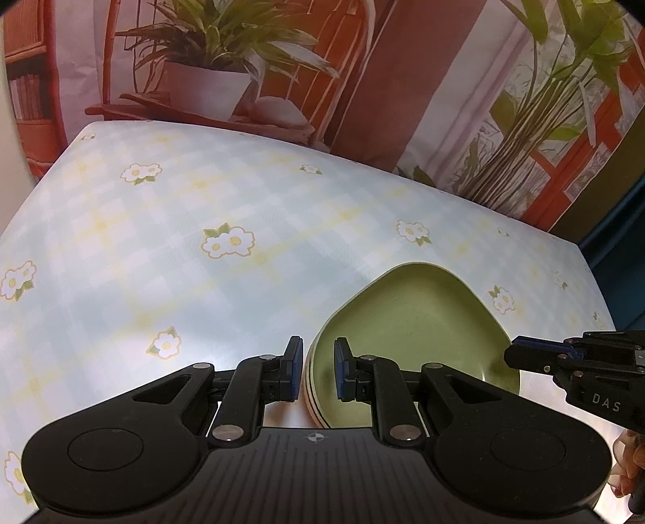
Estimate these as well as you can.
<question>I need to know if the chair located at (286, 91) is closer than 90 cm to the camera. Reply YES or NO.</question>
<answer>YES.</answer>
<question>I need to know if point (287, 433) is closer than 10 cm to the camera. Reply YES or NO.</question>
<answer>YES.</answer>
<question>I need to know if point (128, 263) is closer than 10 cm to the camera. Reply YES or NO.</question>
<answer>NO.</answer>
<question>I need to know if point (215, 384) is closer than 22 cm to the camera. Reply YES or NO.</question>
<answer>YES.</answer>
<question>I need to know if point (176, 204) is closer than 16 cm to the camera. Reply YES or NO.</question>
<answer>NO.</answer>
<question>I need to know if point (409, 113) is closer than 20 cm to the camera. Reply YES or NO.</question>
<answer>NO.</answer>
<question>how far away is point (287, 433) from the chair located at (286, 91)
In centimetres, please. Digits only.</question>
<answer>42.2</answer>
